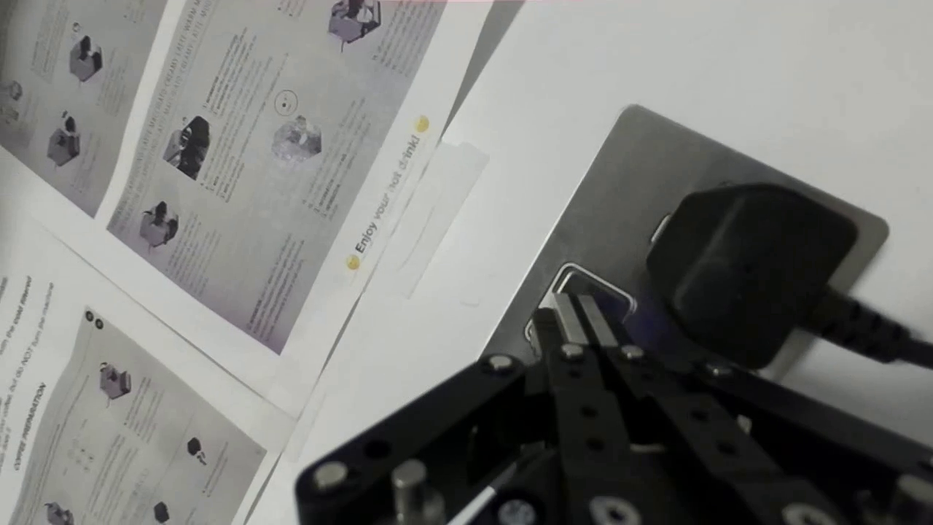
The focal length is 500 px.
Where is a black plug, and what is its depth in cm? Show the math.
Pixel: (750, 270)
Endpoints: (691, 339), (789, 189)
Size in the image = sqrt((789 - 691)^2 + (339 - 189)^2) = 179 px
Actual size: about 4.8 cm
Depth = focal length * actual size / size in the image = 500 * 4.8 / 179 = 13.4 cm
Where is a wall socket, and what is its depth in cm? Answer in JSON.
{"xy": [656, 157], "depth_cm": 16.9}
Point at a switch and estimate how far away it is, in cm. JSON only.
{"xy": [609, 293], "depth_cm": 17.6}
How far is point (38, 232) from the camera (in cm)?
26.6
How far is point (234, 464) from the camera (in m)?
0.23
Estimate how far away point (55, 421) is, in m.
0.27
